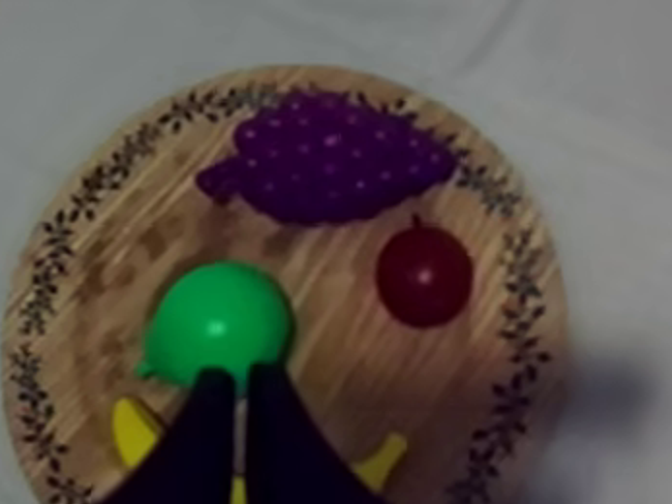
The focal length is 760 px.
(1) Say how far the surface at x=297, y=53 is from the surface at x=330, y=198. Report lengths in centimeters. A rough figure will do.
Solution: around 12 centimeters
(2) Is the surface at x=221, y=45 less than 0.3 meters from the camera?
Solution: nope
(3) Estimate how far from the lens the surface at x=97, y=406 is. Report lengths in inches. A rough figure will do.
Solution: around 15 inches
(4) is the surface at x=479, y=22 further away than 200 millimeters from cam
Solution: yep
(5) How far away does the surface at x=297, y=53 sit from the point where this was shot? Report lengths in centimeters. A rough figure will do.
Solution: around 45 centimeters
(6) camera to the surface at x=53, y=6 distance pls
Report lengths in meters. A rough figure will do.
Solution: around 0.51 meters
